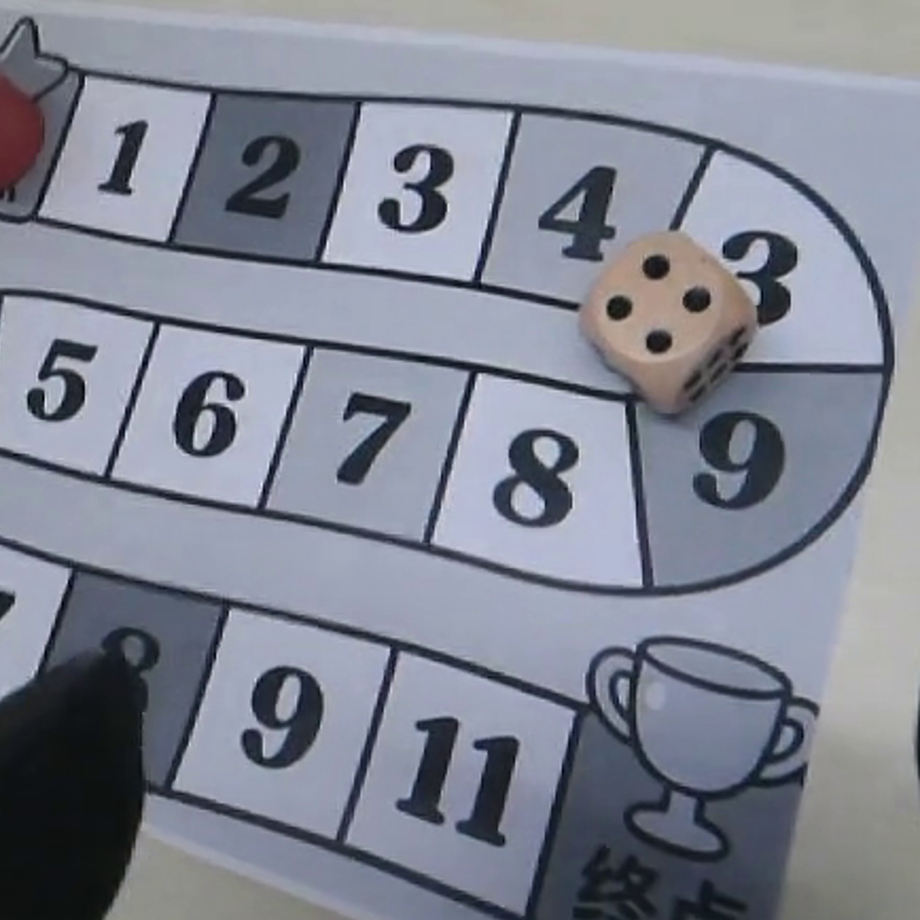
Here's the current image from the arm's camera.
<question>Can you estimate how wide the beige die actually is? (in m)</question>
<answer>0.036 metres</answer>
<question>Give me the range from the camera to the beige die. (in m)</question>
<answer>0.216 metres</answer>
